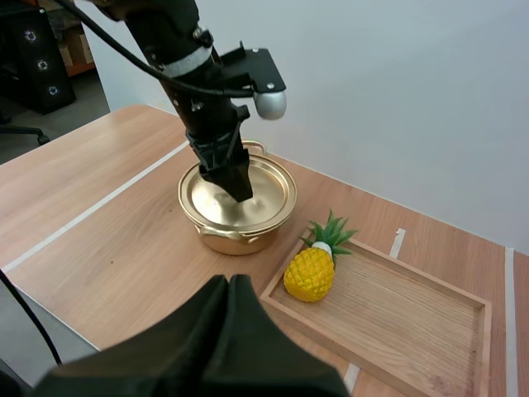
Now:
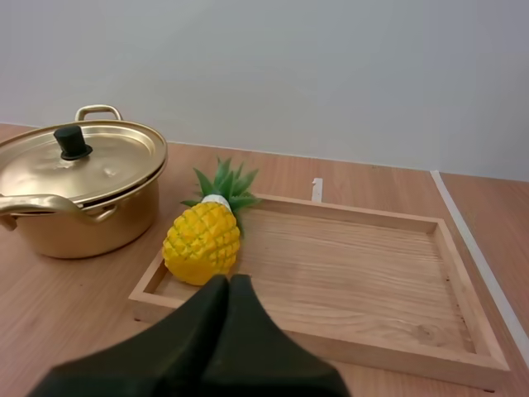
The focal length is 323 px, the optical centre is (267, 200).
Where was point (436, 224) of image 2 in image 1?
[483, 305]
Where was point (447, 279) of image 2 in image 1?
[474, 351]
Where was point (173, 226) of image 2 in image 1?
[294, 261]
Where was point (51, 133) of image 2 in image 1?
hidden
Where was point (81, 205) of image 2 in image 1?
[244, 234]
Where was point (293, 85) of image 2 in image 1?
[404, 151]
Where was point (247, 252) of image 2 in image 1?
[334, 283]
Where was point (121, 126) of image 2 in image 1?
[268, 163]
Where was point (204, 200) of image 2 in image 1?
[316, 244]
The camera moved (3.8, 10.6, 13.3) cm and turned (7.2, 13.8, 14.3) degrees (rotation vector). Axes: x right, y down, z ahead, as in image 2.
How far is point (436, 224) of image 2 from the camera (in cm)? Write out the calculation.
Same point in image 1: (483, 305)
Lens distortion: small
With the camera's turn undone = (483, 305) rotated by (-7.2, -13.8, -14.3) degrees = (412, 292)
Parallax in y = 292 - 224 = 68 px
Pixels from centre = 292 - 200 = 92 px
Depth = (focal length * move down - pixels from centre * move ahead) / parallax = (323 * 10.6 - 92 * 13.3) / 68 = (3423.8 - 1223.6) / 68 = 2200.2 / 68 = 32.4 cm
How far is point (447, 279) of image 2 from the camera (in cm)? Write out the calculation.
Same point in image 1: (474, 351)
Lens distortion: small
With the camera's turn undone = (474, 351) rotated by (-7.2, -13.8, -14.3) degrees = (418, 336)
Parallax in y = 336 - 279 = 57 px
Pixels from centre = 336 - 200 = 136 px
Depth = (focal length * move down - pixels from centre * move ahead) / parallax = (323 * 10.6 - 136 * 13.3) / 57 = (3423.8 - 1808.8) / 57 = 1615 / 57 = 28.3 cm
